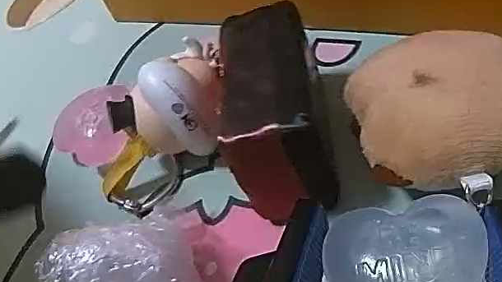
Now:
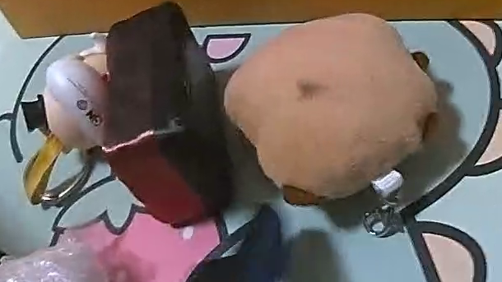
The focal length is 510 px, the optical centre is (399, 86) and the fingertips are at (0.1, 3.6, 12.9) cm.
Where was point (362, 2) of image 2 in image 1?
[473, 21]
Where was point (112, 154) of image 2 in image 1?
[230, 145]
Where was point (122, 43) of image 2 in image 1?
[238, 36]
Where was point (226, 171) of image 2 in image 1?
[331, 172]
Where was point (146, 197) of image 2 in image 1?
[253, 190]
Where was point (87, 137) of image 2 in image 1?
[179, 141]
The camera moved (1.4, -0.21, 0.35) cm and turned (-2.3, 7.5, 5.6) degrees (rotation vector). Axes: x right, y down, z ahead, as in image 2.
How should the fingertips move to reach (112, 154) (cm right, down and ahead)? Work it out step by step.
Same point in image 1: (230, 145)
Lens distortion: too large to triangulate
Depth by eye ≈ 11.0 cm
Right of the camera ≈ -7.1 cm
Down from the camera ≈ 1.7 cm
Offset = (right, down, depth) − fingertips = (-7.1, 1.7, 11.0) − (0.1, 3.6, 12.9) = (-7.2, -1.9, -1.9) cm
Between the fingers? no
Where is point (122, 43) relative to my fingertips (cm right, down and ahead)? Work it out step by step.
Same point in image 1: (238, 36)
Lens distortion: too large to triangulate
Depth by eye ≈ 13.2 cm
Right of the camera ≈ -8.1 cm
Down from the camera ≈ -1.2 cm
Offset = (right, down, depth) − fingertips = (-8.1, -1.2, 13.2) − (0.1, 3.6, 12.9) = (-8.2, -4.8, 0.3) cm
Between the fingers? no
